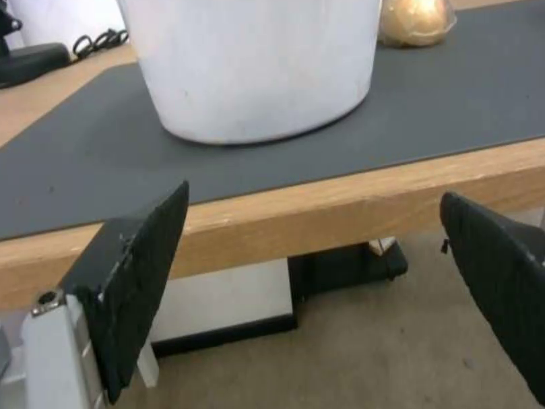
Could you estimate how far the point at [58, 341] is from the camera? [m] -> 0.069 metres
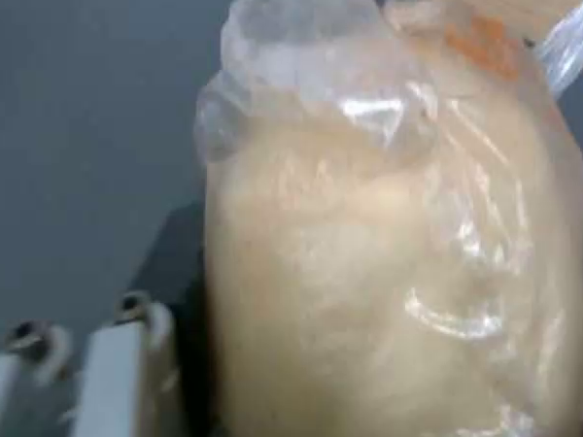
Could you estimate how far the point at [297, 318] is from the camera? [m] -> 0.079 metres
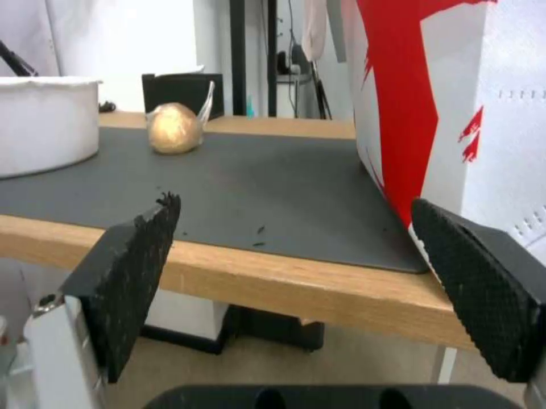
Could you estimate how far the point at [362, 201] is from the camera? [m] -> 0.340 metres
